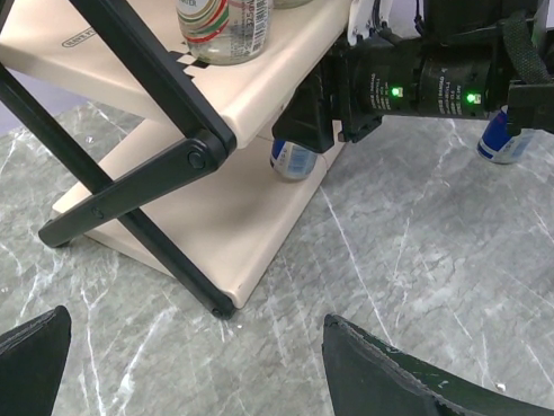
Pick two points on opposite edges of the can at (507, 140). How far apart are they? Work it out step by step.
True size ≈ 5.2 cm
Opposite edges: (488, 127), (523, 151)
Apparent size = √((523 - 488)² + (151 - 127)²) = 42 px
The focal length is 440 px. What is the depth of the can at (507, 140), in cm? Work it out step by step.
Distance = focal length · true size / apparent size = 440 · 5.2 / 42 = 54.5 cm
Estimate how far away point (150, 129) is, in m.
0.585
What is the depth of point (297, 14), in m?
0.338
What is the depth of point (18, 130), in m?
0.638
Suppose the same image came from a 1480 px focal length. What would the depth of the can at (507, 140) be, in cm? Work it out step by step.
Distance = focal length · true size / apparent size = 1480 · 5.2 / 42 = 183.2 cm
